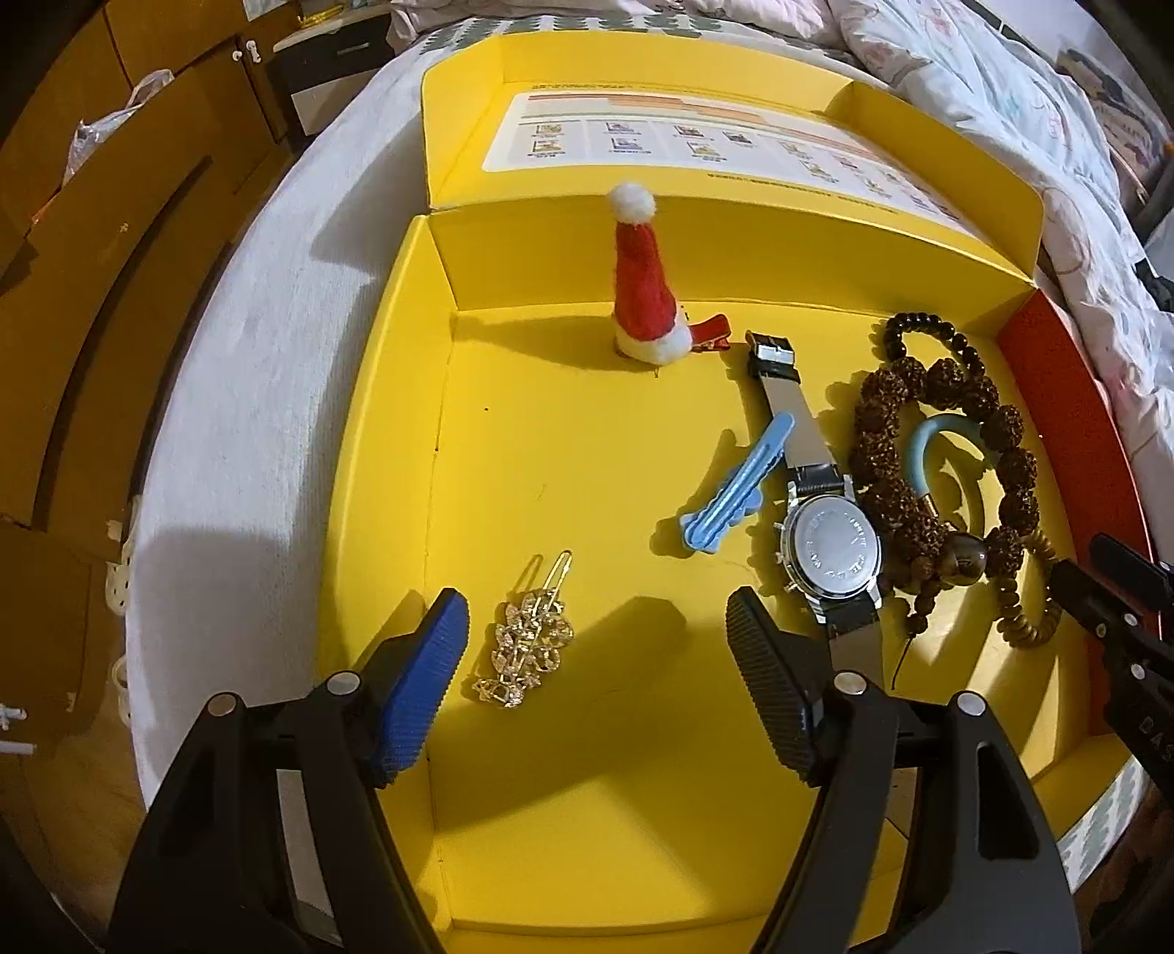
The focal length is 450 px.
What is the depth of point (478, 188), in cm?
14.4
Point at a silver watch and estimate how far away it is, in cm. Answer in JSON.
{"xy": [829, 547], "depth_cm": 12.9}
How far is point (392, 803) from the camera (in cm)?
8.6
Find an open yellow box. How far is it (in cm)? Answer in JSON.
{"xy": [513, 456], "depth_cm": 15.7}
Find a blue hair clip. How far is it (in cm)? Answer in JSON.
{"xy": [734, 494], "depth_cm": 13.9}
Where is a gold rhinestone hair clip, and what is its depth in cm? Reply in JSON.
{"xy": [529, 638], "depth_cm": 12.9}
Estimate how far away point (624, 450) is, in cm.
15.7
